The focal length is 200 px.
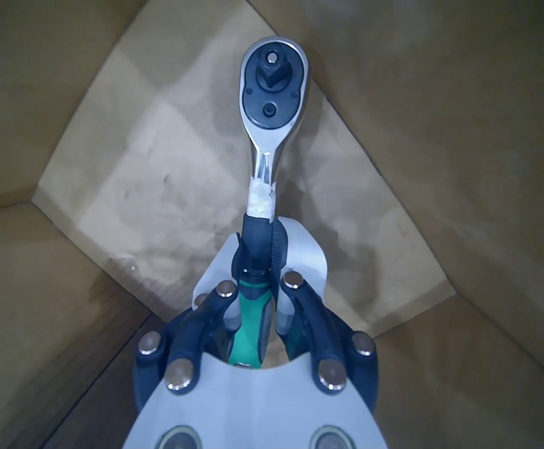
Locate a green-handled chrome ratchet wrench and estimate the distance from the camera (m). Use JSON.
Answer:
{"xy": [273, 97], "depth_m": 0.087}

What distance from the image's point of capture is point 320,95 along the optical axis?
12.0 centimetres

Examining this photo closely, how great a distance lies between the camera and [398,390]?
0.143 meters

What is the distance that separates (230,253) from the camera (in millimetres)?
107

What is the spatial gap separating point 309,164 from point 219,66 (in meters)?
0.081

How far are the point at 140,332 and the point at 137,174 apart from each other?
12.6 cm

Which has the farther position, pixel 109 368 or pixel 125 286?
pixel 125 286

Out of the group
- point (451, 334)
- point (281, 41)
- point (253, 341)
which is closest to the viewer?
point (281, 41)

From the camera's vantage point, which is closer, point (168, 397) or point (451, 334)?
point (168, 397)

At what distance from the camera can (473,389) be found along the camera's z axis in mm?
114

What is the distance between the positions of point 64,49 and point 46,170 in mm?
102

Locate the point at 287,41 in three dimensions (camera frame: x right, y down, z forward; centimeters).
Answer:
(0.9, -7.5, 7.9)

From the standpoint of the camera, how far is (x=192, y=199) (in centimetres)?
15.0

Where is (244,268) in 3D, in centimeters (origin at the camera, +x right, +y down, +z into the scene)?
(-1.2, 2.5, 11.5)

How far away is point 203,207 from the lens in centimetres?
15.1

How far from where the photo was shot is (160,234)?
0.530 ft

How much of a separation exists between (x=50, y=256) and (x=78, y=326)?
2.26 inches

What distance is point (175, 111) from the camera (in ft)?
0.427
